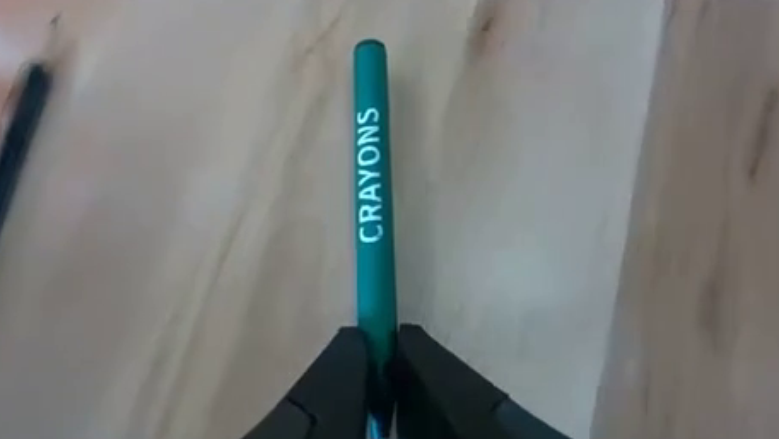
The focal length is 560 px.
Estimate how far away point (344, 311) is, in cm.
11.6
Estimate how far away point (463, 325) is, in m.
0.112
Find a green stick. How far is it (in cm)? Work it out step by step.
Location: (373, 204)
Edge pixels: (367, 41), (381, 437)
Size in pixels = sqrt((381 - 367)^2 + (437 - 41)^2) = 396 px
Actual size ≈ 8.2 cm
Depth = focal length * actual size / size in pixels = 560 * 8.2 / 396 = 11.6 cm
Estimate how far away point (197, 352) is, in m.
0.116
